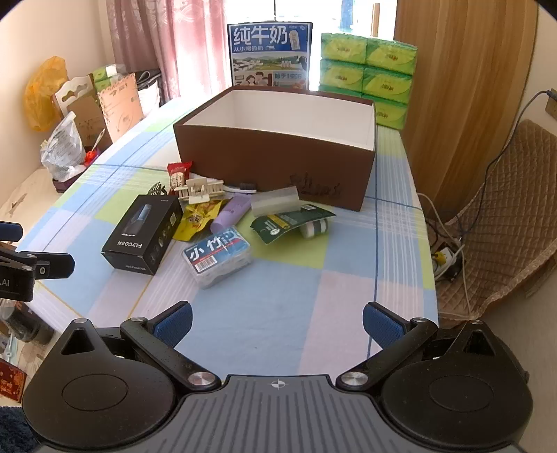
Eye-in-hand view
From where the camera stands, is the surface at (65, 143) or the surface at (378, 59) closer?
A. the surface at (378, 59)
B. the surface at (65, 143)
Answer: A.
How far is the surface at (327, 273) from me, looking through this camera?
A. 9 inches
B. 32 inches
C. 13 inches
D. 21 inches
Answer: C.
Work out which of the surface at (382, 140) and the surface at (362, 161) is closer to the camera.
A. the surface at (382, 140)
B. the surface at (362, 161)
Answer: B.
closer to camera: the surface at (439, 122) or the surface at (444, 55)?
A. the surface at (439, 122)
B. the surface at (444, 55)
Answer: B.
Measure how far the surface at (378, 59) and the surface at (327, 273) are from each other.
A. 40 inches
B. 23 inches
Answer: B.
